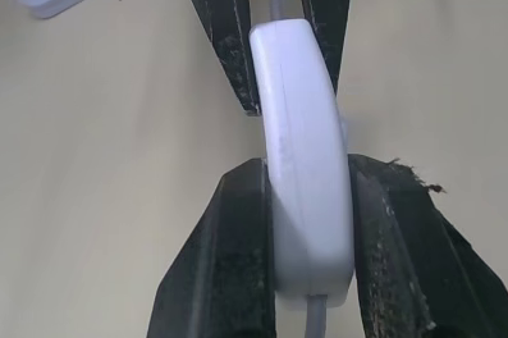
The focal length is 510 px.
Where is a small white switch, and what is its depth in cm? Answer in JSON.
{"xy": [298, 163], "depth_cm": 8.3}
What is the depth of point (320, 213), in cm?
7.9
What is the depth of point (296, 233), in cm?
7.8
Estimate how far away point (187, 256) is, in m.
0.069
